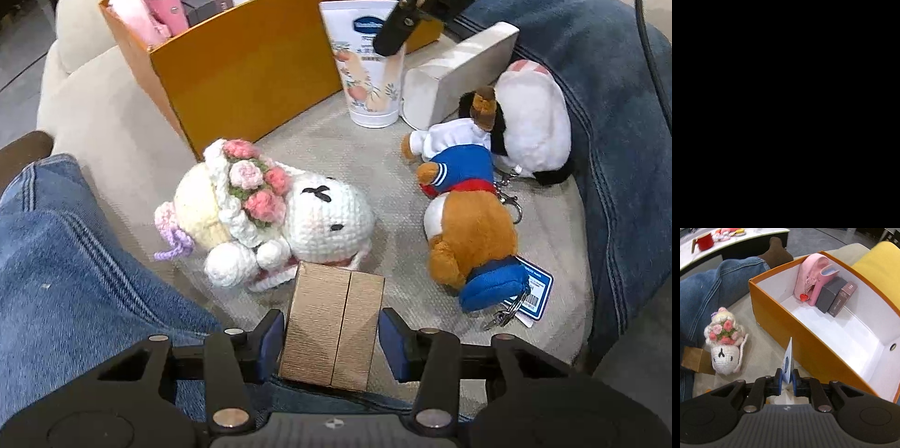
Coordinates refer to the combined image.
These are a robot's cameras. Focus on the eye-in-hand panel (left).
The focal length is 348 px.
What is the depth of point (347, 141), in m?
0.27
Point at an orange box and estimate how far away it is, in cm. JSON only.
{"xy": [249, 78], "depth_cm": 21.7}
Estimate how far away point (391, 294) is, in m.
0.22
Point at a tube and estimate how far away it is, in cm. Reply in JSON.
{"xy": [369, 83], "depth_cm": 23.3}
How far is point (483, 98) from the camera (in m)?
0.19
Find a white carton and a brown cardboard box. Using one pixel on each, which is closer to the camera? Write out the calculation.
White carton: pixel (462, 64), depth ≈ 22.2 cm
Brown cardboard box: pixel (332, 323), depth ≈ 14.1 cm
Compare the depths: 14.1 < 22.2
Closer to the camera: brown cardboard box
